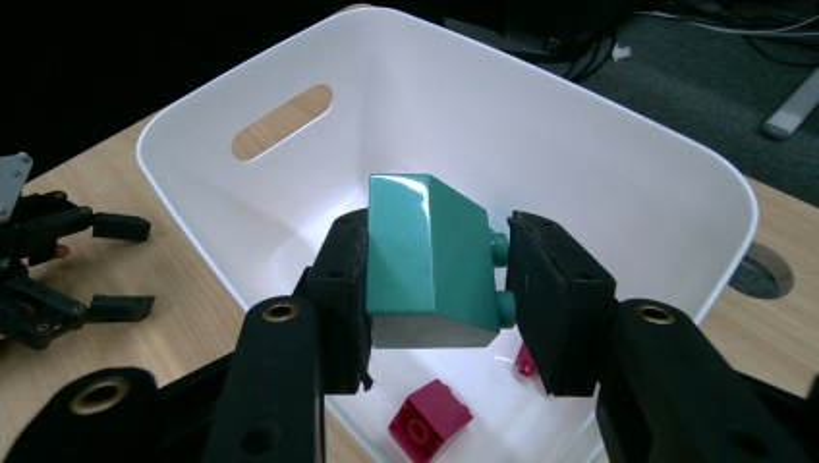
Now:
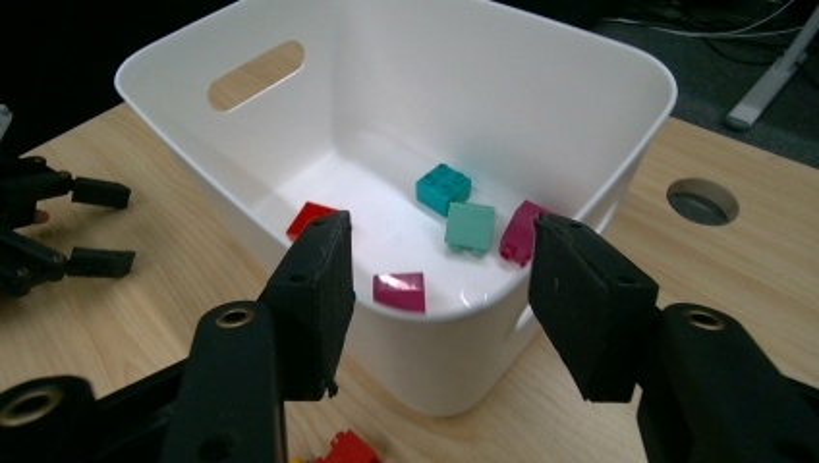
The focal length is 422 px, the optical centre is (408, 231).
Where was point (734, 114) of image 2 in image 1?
[773, 122]
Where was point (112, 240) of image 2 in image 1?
[132, 276]
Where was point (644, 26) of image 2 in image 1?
[680, 20]
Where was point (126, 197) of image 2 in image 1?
[146, 232]
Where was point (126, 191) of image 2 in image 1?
[146, 226]
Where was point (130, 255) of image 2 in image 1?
[149, 300]
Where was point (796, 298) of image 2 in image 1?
out of view
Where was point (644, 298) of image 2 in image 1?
on the gripper
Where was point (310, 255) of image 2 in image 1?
on the gripper
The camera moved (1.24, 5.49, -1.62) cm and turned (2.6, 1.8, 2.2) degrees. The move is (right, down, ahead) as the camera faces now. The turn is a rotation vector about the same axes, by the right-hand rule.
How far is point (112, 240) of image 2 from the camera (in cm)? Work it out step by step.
Match in image 1: (132, 276)
Lens distortion: small
Corrected for the turn = (132, 276) rotated by (-2.6, -1.8, -2.2) degrees = (113, 308)
Shift in y = 308 - 240 = 68 px
Pixels from centre = 308 - 231 = 77 px
Depth = (focal length · move down - pixels from centre · move ahead) / shift = (422 · 5.49 - 77 · (-1.62)) / 68 = (2316.78 - (-124.74)) / 68 = 2441.52 / 68 = 35.9 cm
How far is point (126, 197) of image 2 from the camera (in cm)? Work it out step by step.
Match in image 1: (146, 232)
Lens distortion: small
Corrected for the turn = (146, 232) rotated by (-2.6, -1.8, -2.2) degrees = (127, 262)
Shift in y = 262 - 197 = 65 px
Pixels from centre = 262 - 231 = 31 px
Depth = (focal length · move down - pixels from centre · move ahead) / shift = (422 · 5.49 - 31 · (-1.62)) / 65 = (2316.78 - (-50.22)) / 65 = 2367 / 65 = 36.4 cm
